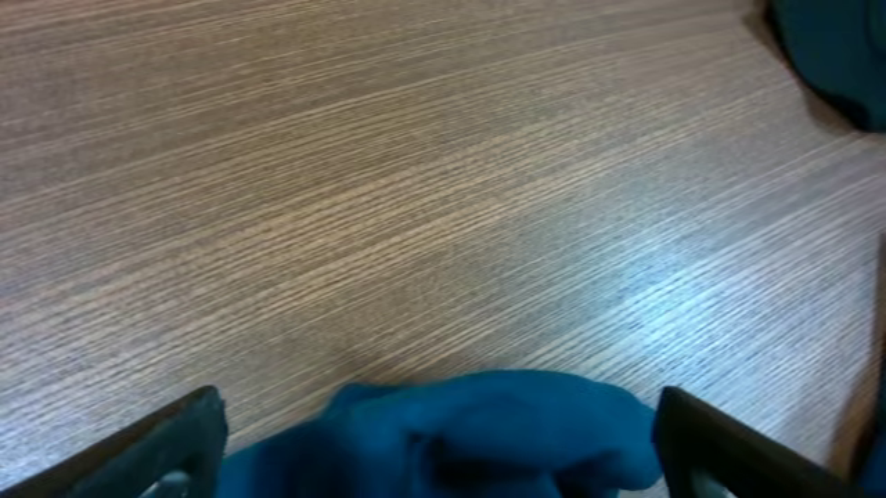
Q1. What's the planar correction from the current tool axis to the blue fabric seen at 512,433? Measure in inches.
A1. It's 0.9in to the right and 1.6in down in the gripper's frame.

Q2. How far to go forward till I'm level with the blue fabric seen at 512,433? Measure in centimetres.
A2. About 3.0cm.

